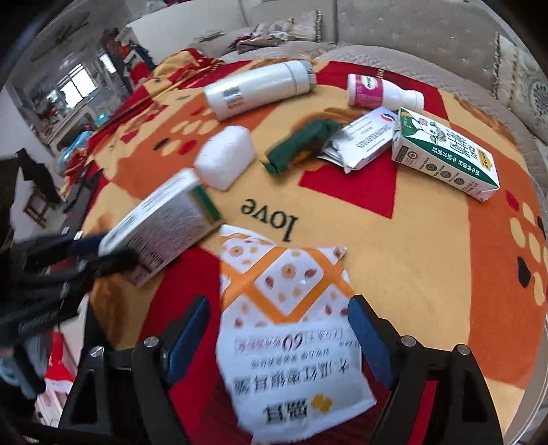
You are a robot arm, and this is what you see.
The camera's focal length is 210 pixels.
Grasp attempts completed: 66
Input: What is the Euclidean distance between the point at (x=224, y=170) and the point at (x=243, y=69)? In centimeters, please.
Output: 48.4 centimeters
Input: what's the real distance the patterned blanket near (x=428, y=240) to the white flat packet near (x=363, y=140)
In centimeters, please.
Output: 11.9 centimeters
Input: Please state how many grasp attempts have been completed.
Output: 66 grasp attempts
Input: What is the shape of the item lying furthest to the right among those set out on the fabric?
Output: It is a rectangular box.
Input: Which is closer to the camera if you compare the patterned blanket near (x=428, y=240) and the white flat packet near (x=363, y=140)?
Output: The patterned blanket
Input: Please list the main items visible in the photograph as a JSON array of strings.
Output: ["orange and white patterned pouch", "white and green box held in the gripper", "white and green box lying on the fabric", "white bottle", "small white block-like object", "dark green object", "small white packet", "pink and white bottle", "patchwork fabric with paw prints", "grey sofa"]
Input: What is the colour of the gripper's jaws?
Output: Black
